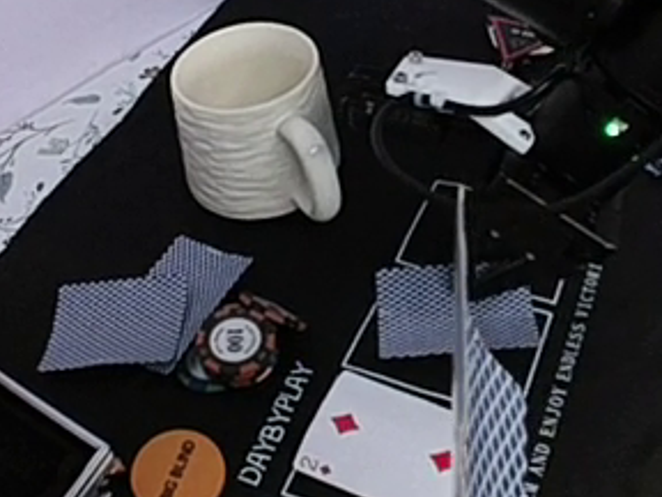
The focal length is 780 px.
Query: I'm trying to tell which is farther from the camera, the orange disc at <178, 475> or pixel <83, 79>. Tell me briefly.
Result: That would be pixel <83, 79>.
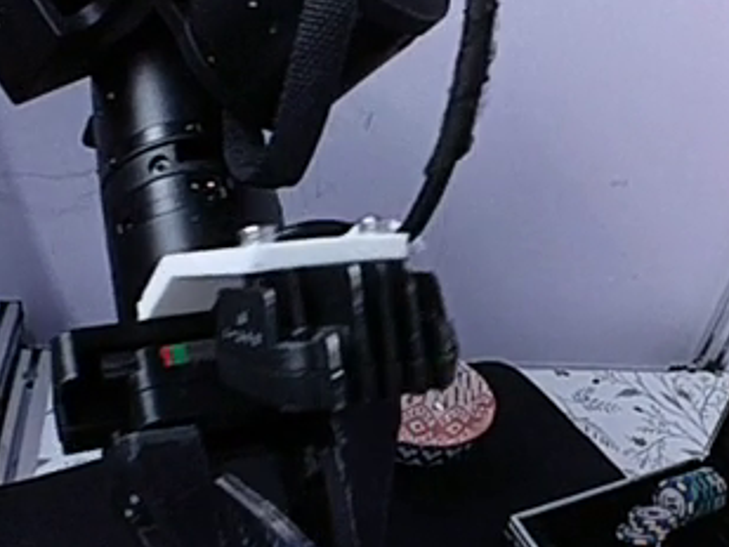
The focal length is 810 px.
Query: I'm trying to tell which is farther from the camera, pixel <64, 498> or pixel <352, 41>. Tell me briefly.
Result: That would be pixel <64, 498>.
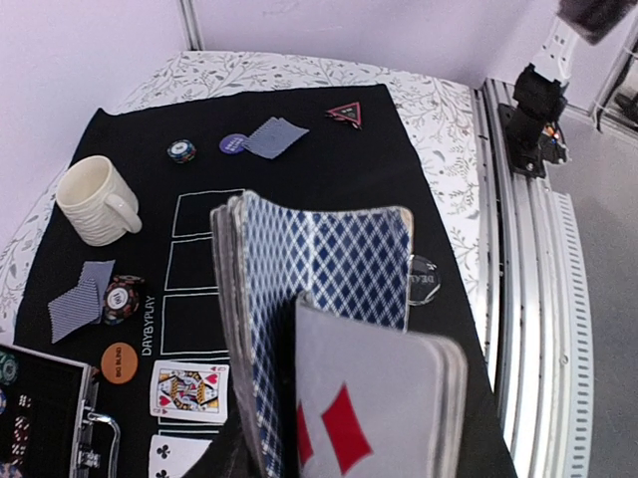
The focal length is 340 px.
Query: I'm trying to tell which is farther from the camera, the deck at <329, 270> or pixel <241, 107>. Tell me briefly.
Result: That would be pixel <241, 107>.
